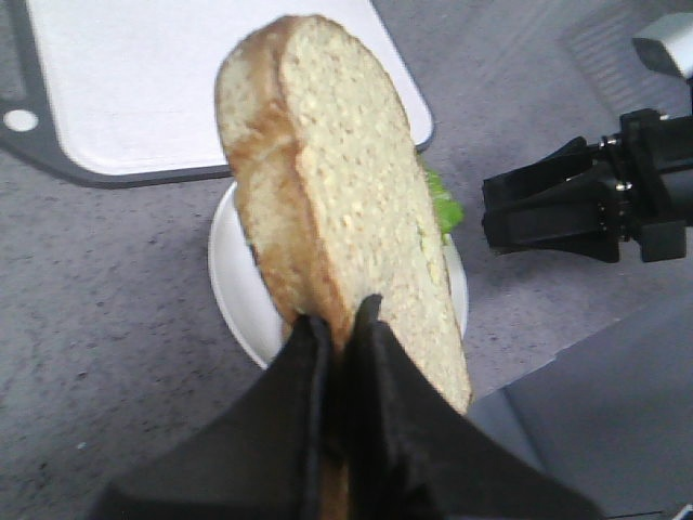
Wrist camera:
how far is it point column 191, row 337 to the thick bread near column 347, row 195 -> Somewhere around 20.6cm.
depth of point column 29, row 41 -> Close to 34.2cm.
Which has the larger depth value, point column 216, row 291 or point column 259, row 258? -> That would be point column 216, row 291.
